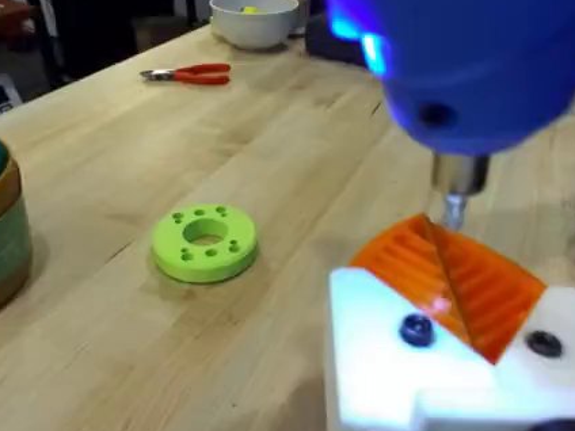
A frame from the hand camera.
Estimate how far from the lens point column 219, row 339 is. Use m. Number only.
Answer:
0.359
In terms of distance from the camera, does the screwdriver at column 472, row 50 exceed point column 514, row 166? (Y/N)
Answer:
N.
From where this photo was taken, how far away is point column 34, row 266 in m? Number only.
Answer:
0.419
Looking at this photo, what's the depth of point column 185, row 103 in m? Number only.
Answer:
0.684
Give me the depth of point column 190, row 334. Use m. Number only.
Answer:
0.363
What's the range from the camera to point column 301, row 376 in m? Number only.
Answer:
0.335
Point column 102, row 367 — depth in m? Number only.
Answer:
0.339
